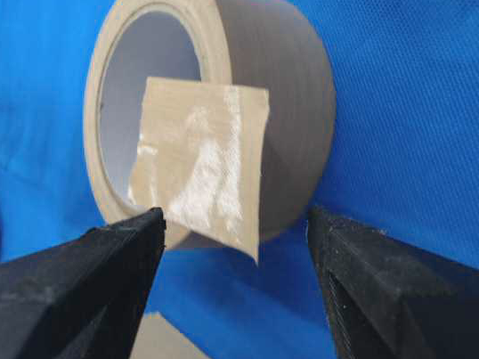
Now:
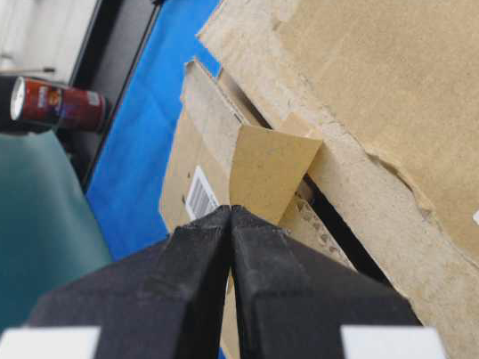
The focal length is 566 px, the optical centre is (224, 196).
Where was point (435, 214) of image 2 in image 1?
out of view
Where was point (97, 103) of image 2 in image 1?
out of view
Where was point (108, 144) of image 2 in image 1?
out of view
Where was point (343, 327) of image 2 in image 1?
moved
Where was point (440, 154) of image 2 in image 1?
out of view
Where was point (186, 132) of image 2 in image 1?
out of view
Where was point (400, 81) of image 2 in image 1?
out of view
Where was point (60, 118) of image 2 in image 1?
out of view
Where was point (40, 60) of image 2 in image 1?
out of view
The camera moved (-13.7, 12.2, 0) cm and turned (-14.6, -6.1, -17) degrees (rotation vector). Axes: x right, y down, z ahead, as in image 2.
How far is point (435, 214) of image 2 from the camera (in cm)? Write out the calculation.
Match in image 1: out of view, so can't triangulate
Depth by eye ~ 16.7 cm
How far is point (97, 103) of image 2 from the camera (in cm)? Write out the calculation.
Match in image 1: out of view, so can't triangulate
Depth by eye ~ 71.9 cm
